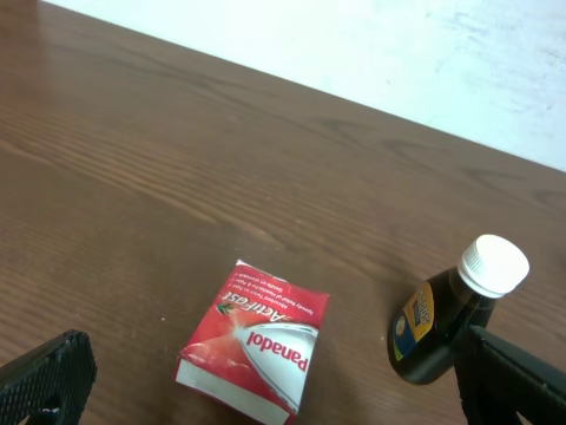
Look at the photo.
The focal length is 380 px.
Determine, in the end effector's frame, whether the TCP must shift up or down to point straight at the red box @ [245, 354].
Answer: Down
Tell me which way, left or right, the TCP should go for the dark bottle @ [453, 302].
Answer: Right
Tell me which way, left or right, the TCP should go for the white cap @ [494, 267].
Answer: Right
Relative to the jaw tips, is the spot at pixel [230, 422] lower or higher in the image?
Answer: Lower
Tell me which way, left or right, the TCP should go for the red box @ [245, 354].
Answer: Left
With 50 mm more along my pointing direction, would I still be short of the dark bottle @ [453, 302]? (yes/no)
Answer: Yes
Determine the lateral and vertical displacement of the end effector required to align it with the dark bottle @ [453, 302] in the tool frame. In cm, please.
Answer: 10.9 cm to the right, then 7.2 cm down
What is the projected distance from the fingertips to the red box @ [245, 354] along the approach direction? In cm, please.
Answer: 8.9 cm
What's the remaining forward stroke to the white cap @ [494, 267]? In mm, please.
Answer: 99 mm
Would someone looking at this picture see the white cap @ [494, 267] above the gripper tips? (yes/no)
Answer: Yes
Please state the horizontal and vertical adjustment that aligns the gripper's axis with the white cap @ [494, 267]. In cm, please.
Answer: 12.2 cm to the right, then 4.3 cm down
